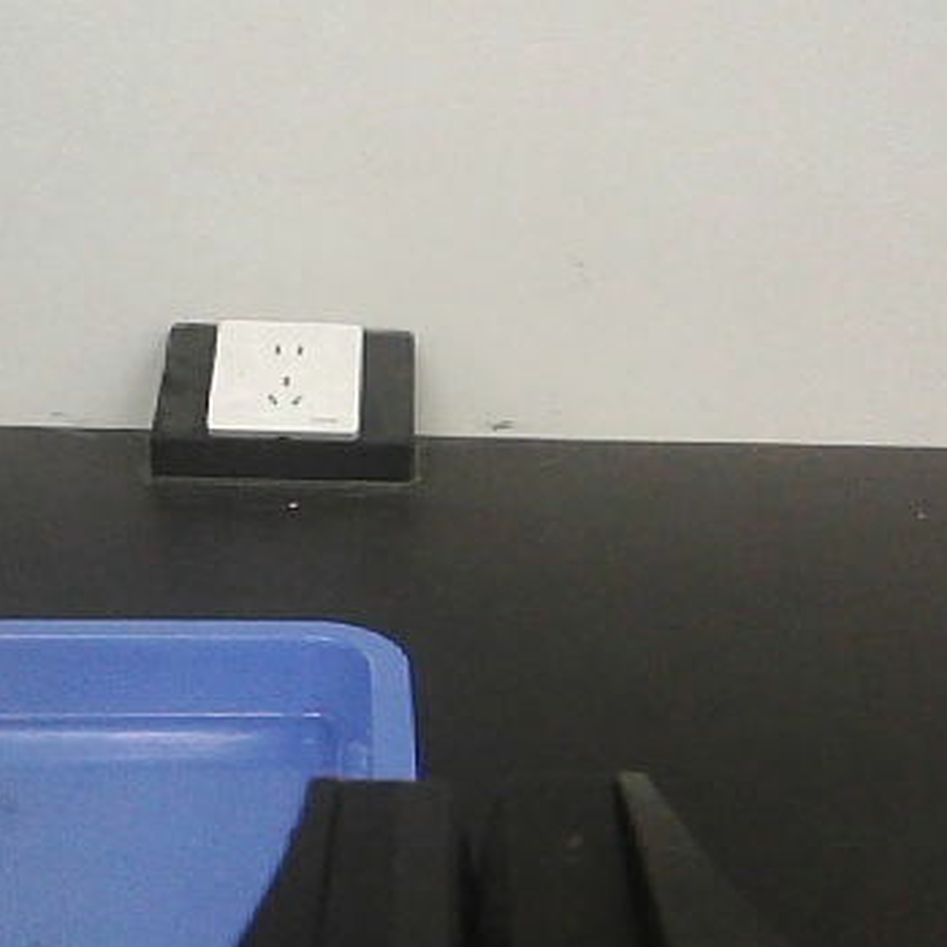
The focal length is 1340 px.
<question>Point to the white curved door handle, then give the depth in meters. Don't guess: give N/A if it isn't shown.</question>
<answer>N/A</answer>
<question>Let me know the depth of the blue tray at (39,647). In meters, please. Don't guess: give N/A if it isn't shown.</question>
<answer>0.499 meters.</answer>
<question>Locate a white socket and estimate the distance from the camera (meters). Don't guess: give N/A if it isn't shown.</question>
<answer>(288,381), 0.781 meters</answer>
